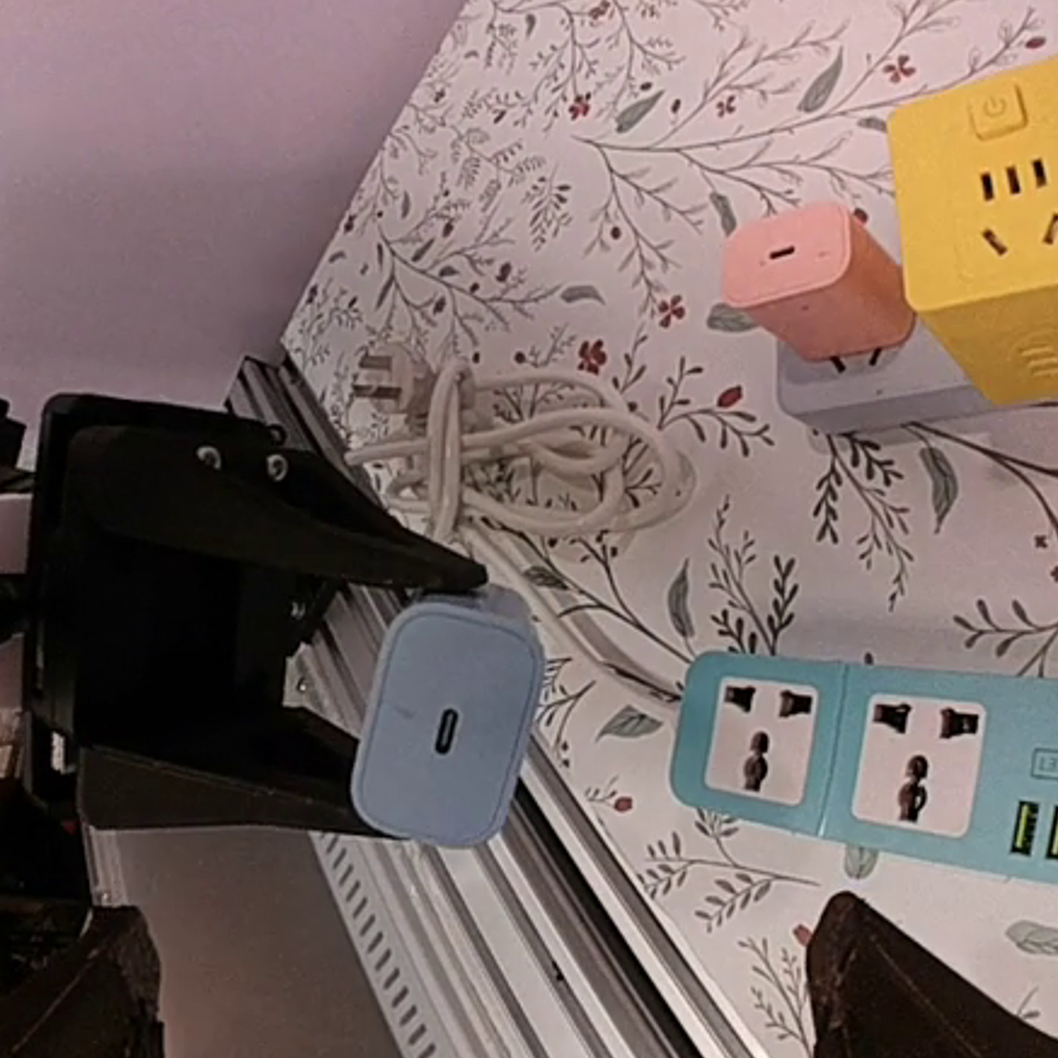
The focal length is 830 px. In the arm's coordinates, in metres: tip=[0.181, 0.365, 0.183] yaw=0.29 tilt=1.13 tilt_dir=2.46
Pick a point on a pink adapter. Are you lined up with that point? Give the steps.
Pink adapter: at (805, 269)
Where the gripper would land if lowered vertically: (951, 863)
Gap right in the image: about 0.018 m (measured in the arm's xy plane; from this camera angle, the point appears left of the landing spot)
Gap up in the image: about 0.151 m
Image right, in the arm's axes = (cos(yaw), sin(yaw)) = (cos(0.29), sin(0.29)) = (0.958, 0.286)
Image up, in the arm's axes = (-sin(yaw), cos(yaw)) = (-0.286, 0.958)
Move = gap right * image right + gap up * image up = 0.018 * (0.958, 0.286) + 0.151 * (-0.286, 0.958) = (-0.026, 0.150) m
New position = tip + move = (0.181, 0.365) + (-0.026, 0.150) = (0.155, 0.515) m
Distance to move = sqrt((-0.026)^2 + 0.150^2) = 0.152 m
Lined up (within 0.02 m)? 0.152 >= 0.02, so no
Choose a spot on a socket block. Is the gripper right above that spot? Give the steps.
Socket block: at (1037, 274)
Where the gripper would land if lowered vertically: (951, 863)
Gap right in the image: about 0.074 m
Gap up in the image: about 0.109 m
Image right, in the arm's axes = (cos(yaw), sin(yaw)) = (cos(0.29), sin(0.29)) = (0.958, 0.286)
Image up, in the arm's axes = (-sin(yaw), cos(yaw)) = (-0.286, 0.958)
Move = gap right * image right + gap up * image up = 0.074 * (0.958, 0.286) + 0.109 * (-0.286, 0.958) = (0.040, 0.126) m
New position = tip + move = (0.181, 0.365) + (0.040, 0.126) = (0.221, 0.491) m
Distance to move = sqrt(0.040^2 + 0.126^2) = 0.132 m
Lined up (within 0.02 m)? 0.132 >= 0.02, so no
